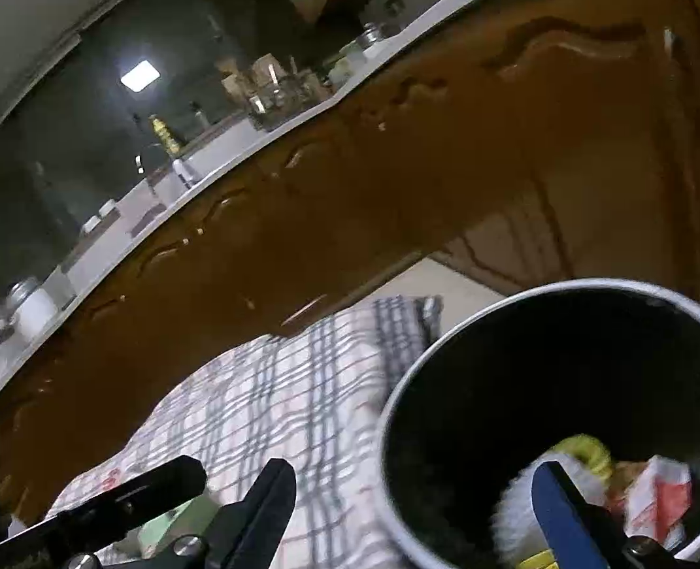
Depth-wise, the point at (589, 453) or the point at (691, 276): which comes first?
The point at (589, 453).

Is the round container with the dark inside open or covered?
Open

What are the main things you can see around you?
Wooden cabinets, a cluttered counter, plaid cloth, a round container

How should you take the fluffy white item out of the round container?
Reach in from above with your jaws open, keep clear of the rim, and close gently on it before lifting straight up.

